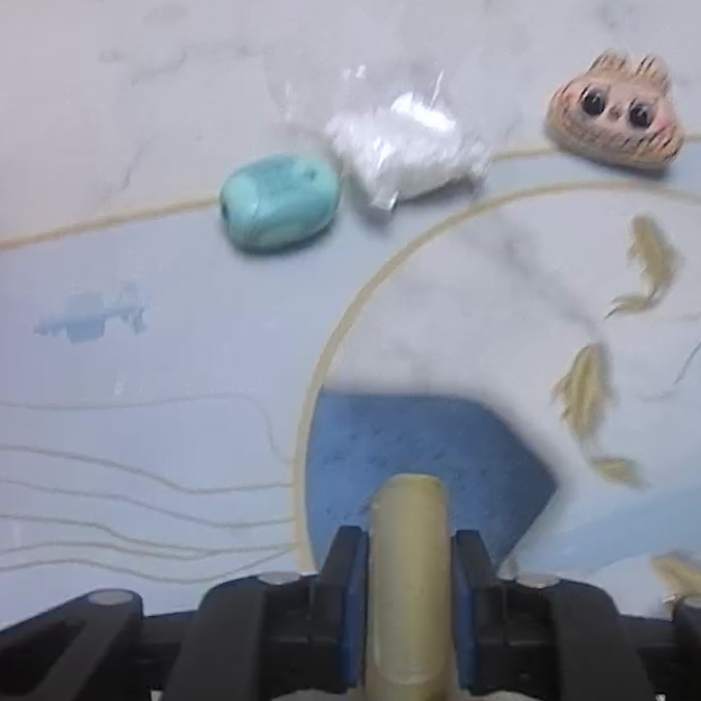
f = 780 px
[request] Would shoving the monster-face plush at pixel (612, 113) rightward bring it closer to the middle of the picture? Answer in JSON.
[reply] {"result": "no"}
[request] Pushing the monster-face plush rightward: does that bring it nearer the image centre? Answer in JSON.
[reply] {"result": "no"}
